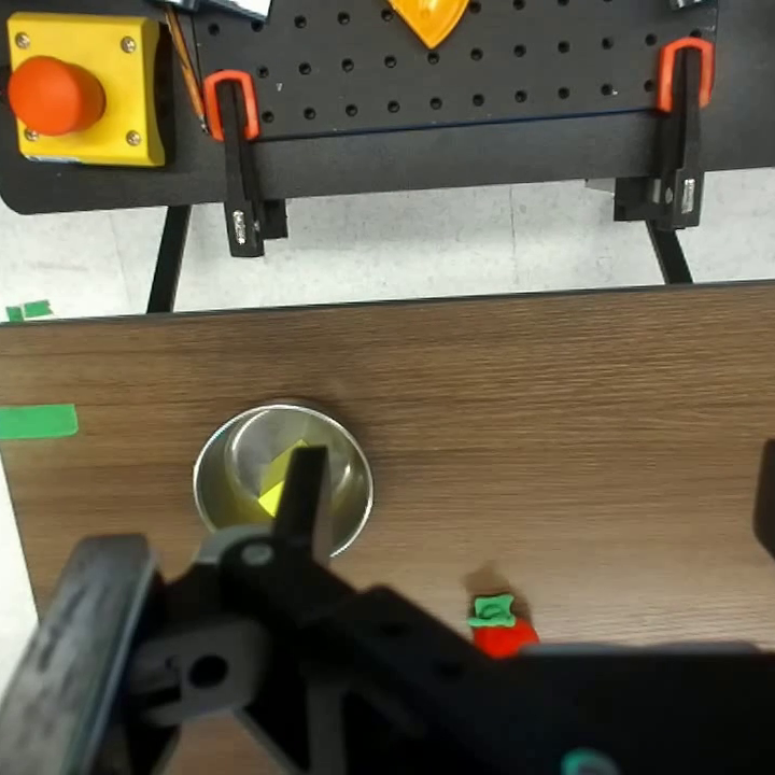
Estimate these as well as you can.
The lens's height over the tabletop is 0.521 m.
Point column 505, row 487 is 0.000 m above the tabletop.
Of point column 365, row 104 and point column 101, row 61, point column 365, row 104 is lower.
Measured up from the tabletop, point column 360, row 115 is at 0.021 m.
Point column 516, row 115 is 0.021 m above the tabletop.
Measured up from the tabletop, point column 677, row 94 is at 0.031 m.
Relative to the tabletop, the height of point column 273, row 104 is 0.022 m.
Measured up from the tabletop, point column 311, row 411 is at 0.018 m.
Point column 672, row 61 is 0.027 m above the tabletop.
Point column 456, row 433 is 0.000 m above the tabletop.
